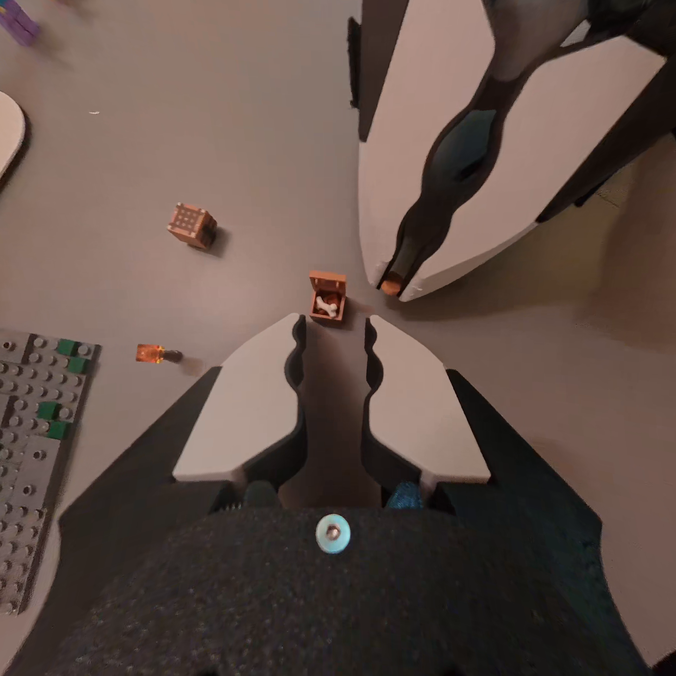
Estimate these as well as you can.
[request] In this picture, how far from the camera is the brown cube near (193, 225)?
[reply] 14.2 centimetres
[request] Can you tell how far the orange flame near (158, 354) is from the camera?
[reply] 13.0 centimetres
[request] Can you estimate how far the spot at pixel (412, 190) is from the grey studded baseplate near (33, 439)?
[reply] 20.6 centimetres
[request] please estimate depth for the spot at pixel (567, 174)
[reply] 8.4 centimetres
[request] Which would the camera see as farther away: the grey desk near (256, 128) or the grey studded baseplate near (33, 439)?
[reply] the grey desk
